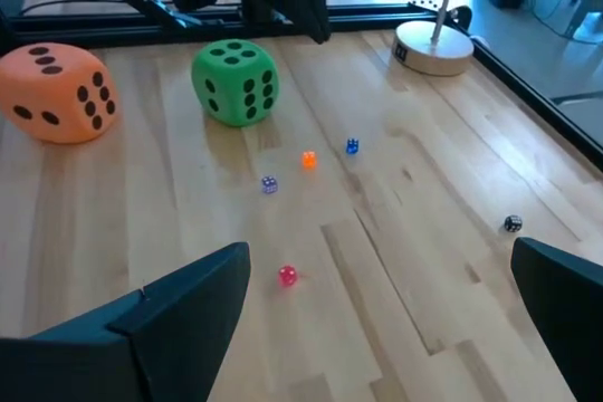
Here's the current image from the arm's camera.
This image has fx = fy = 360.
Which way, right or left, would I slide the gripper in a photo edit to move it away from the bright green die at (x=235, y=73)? right
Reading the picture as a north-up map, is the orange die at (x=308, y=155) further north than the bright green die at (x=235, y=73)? no
